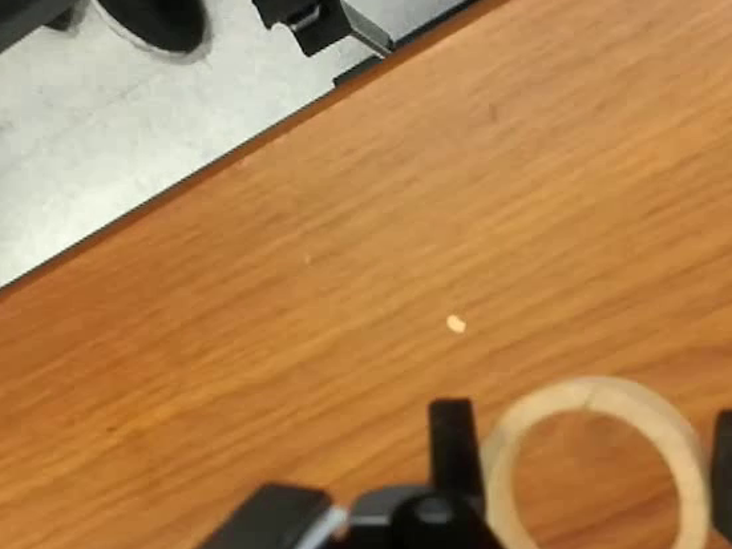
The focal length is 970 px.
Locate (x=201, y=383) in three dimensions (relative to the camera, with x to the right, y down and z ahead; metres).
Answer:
(-0.049, 0.033, 0.296)

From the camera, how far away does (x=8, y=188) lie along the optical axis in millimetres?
1196

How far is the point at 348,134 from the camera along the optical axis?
27.8cm

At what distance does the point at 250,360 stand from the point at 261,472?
0.110ft

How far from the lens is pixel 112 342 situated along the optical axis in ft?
1.004

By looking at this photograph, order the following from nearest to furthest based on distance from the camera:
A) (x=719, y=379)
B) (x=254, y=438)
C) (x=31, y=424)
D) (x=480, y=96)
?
1. (x=719, y=379)
2. (x=480, y=96)
3. (x=254, y=438)
4. (x=31, y=424)

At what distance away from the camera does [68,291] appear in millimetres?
311

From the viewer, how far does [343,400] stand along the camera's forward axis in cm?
28.1

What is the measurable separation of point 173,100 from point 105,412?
0.851 meters

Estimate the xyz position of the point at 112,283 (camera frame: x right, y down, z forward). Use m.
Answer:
(-0.077, 0.003, 0.305)

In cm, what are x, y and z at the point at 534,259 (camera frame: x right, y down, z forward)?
(4.5, -0.4, 26.0)

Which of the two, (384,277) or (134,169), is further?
(134,169)

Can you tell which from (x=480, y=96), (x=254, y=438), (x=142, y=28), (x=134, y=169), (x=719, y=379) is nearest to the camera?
(x=719, y=379)

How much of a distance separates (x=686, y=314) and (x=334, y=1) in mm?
212

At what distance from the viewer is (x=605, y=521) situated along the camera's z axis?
25.5cm

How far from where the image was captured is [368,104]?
276mm

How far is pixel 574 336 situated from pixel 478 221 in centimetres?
4.1

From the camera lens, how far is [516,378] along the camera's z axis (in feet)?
0.863

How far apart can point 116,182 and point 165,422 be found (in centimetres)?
88.6

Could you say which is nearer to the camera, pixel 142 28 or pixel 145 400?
pixel 145 400

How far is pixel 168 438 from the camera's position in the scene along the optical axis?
301 millimetres

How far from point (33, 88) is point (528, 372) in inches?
40.66

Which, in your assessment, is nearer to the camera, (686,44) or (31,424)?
(686,44)
